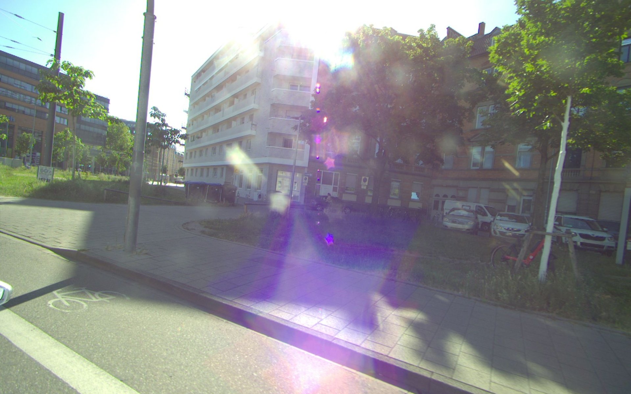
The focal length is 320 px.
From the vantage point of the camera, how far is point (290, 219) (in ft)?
48.2

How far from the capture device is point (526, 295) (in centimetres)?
532

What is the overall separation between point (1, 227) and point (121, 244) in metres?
3.33

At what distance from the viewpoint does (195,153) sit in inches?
2297

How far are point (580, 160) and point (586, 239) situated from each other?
786 inches

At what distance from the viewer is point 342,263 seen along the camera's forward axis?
6.66 m

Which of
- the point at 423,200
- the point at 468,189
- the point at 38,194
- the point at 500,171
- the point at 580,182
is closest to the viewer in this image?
the point at 38,194

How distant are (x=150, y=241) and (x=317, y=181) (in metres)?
26.1

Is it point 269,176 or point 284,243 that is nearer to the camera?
point 284,243

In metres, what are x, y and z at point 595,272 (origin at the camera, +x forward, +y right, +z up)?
(9.07, 7.81, -1.79)

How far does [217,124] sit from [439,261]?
44.3 meters

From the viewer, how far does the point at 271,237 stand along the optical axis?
9575 mm

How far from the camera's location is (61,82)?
14783mm

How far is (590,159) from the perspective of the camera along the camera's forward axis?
23472 mm

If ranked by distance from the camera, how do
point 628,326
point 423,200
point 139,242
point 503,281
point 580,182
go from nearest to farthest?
1. point 628,326
2. point 503,281
3. point 139,242
4. point 580,182
5. point 423,200

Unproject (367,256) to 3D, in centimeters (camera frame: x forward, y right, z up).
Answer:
(783, 123, -118)

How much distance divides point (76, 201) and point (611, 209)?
1257 inches

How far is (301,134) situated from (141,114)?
1294 centimetres

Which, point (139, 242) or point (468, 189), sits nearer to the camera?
point (139, 242)

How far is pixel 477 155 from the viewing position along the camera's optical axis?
30.6 m

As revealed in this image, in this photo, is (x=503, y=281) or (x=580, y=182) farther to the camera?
(x=580, y=182)

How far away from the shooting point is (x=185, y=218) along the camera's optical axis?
38.6ft

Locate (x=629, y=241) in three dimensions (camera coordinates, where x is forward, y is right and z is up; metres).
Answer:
(10.00, 9.63, -1.05)
